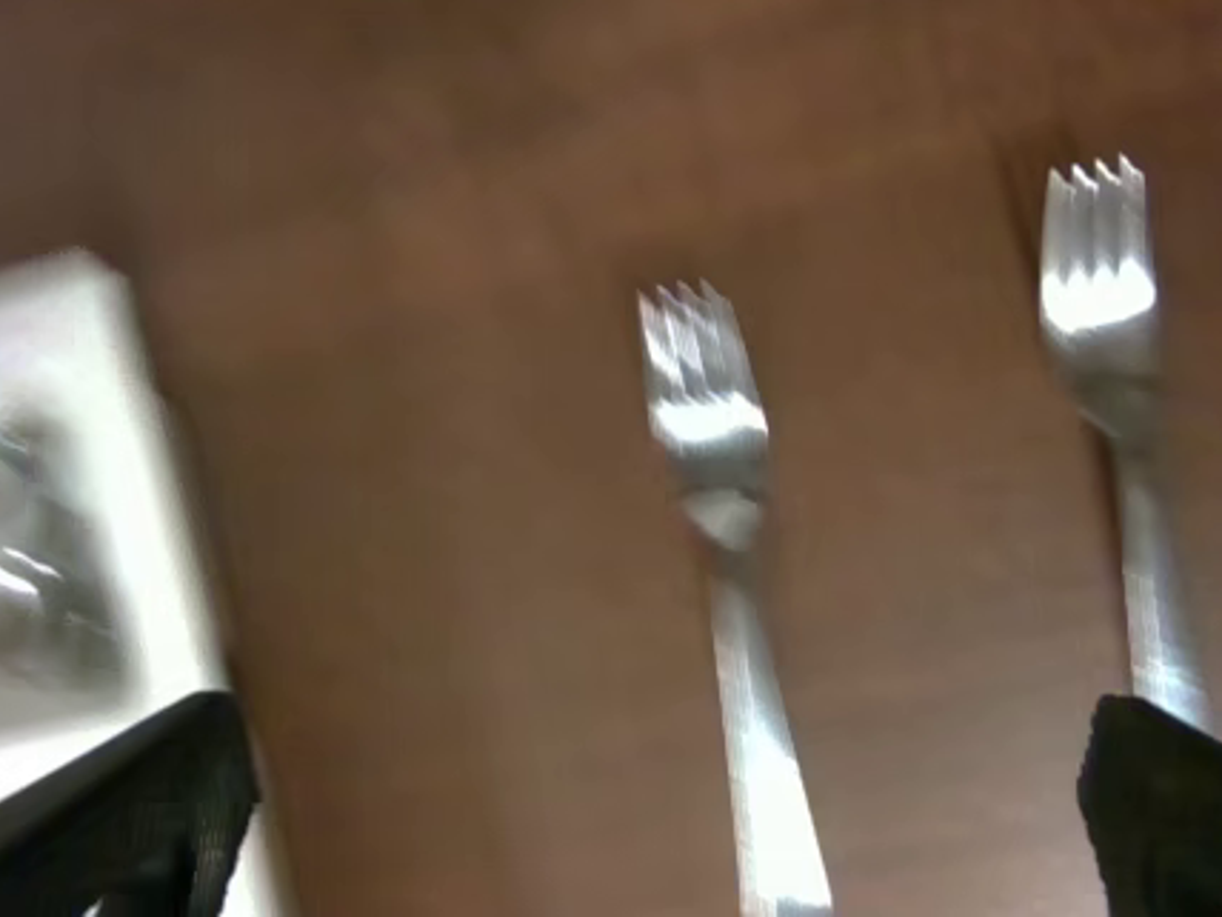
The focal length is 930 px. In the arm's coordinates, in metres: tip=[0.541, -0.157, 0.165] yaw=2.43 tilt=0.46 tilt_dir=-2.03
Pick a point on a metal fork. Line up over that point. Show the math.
Metal fork: pixel (706, 412)
Spot straight below the gripper: (736, 535)
Error right in the picture ≈ -0.008 m
Error up in the picture ≈ 0.035 m
Picture right, in the arm's axes = (cos(yaw), sin(yaw)) = (cos(2.43), sin(2.43)) = (-0.757, 0.653)
Picture up, in the arm's axes = (-sin(yaw), cos(yaw)) = (-0.653, -0.757)
Move = error right × picture right + error up × picture up = -0.008 × (-0.757, 0.653) + 0.035 × (-0.653, -0.757) = (-0.017, -0.032) m
New position = tip + move = (0.541, -0.157) + (-0.017, -0.032) = (0.524, -0.189) m
Distance to move = √((-0.017)² + (-0.032)²) = 0.036 m
Lined up already (within 0.02 m)? 0.036 ≥ 0.02, so no
